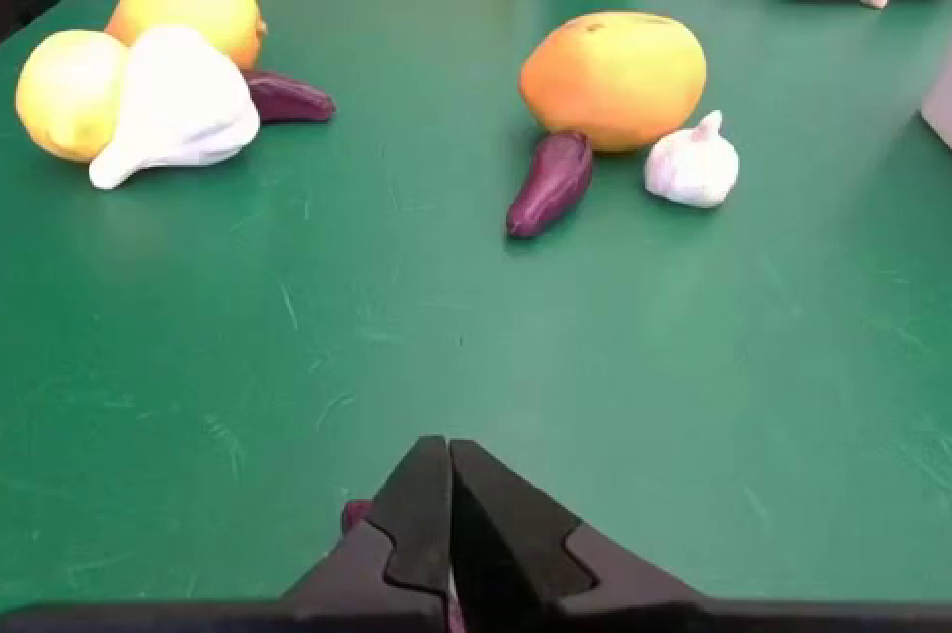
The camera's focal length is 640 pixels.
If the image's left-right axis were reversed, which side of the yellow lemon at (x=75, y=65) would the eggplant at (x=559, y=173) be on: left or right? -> left
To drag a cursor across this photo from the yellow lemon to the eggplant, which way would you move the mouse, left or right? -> right
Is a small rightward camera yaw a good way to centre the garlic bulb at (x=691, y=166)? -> yes
